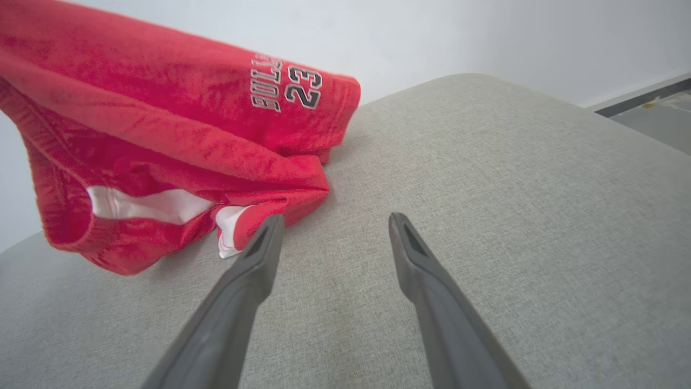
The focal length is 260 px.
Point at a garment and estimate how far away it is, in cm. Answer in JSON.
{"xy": [162, 140], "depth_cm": 17.6}
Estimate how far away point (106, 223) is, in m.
0.184
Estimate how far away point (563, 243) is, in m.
0.171
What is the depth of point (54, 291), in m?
0.281
